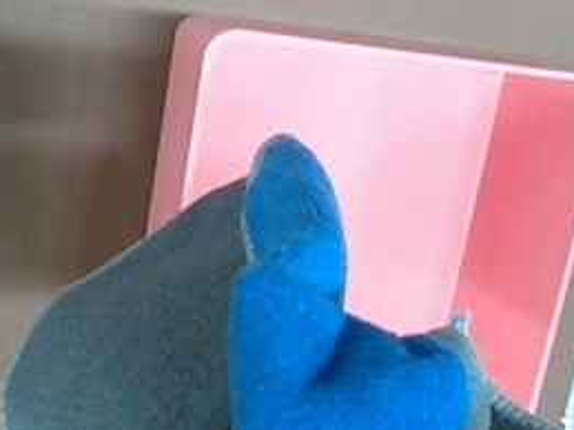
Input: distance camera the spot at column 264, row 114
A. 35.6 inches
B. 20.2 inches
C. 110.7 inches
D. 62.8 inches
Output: B. 20.2 inches
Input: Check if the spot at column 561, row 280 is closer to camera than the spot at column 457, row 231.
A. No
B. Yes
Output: B. Yes
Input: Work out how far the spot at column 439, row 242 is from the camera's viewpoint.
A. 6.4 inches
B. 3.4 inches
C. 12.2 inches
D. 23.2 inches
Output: D. 23.2 inches
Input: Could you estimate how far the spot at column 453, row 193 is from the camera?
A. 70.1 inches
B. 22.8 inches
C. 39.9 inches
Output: B. 22.8 inches
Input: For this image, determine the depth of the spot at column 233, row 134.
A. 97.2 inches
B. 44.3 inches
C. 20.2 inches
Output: C. 20.2 inches
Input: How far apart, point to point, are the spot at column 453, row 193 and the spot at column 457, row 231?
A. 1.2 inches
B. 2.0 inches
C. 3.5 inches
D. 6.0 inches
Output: A. 1.2 inches
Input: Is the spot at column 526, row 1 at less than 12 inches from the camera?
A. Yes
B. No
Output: B. No
